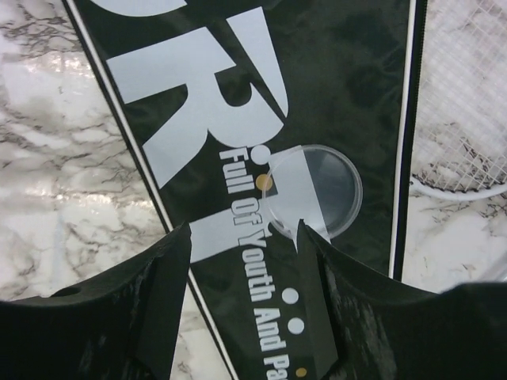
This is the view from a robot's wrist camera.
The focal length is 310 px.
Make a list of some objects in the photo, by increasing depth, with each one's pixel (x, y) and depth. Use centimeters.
1. clear round plastic lid: [319, 186]; 21.4 cm
2. white badminton racket: [459, 153]; 23.9 cm

